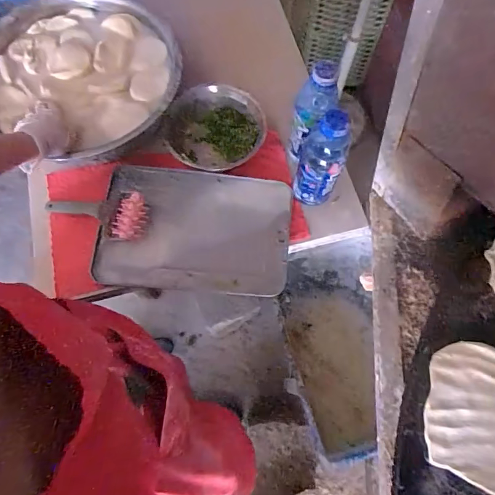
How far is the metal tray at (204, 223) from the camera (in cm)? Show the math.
Edge pixels: (102, 224), (289, 237)
True size ≈ 33.5 cm
Size in the image = sqrt((289 - 102)^2 + (237 - 224)^2) = 187 px
Focal length ≈ 390 px
Depth = focal length * true size / size in the image = 390 * 33.5 / 187 = 69.9 cm
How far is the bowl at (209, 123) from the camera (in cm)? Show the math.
Edge pixels: (164, 128), (266, 128)
True size ≈ 19.6 cm
Size in the image = 266 - 164 = 102 px
Depth = focal length * true size / size in the image = 390 * 19.6 / 102 = 74.9 cm
